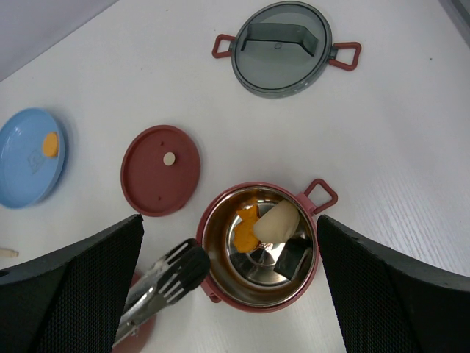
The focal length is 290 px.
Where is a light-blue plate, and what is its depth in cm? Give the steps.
Position in the image: (30, 174)
Endpoints: (32, 108), (32, 204)
Size in the image = 204 - 108 = 96 px
Actual size ≈ 19.0 cm
Distance = focal length × actual size / size in the image = 290 × 19.0 / 96 = 57.4 cm
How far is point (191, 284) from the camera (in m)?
0.241
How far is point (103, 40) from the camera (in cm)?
55.7
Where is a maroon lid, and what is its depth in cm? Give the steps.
Position in the image: (157, 187)
Endpoints: (160, 126), (160, 215)
Size in the image = 215 - 126 = 89 px
Actual size ≈ 14.2 cm
Distance = focal length × actual size / size in the image = 290 × 14.2 / 89 = 46.3 cm
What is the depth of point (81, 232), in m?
0.498
